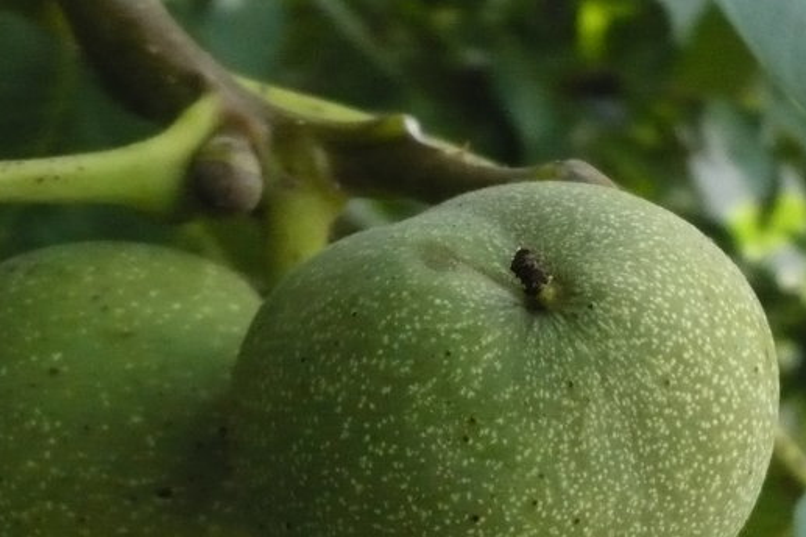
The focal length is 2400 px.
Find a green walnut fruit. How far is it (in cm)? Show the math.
Location: (507, 428)
Edges: (247, 517), (766, 333)
Span in the image = sqrt((766 - 247)^2 + (517 - 333)^2) = 551 px
Real span ≈ 4.7 cm
Distance from the camera = focal length * real span / span in the image = 2400 * 4.7 / 551 = 20.5 cm
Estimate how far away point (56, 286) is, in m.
0.230
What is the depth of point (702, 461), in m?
0.204
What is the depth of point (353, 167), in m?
0.234
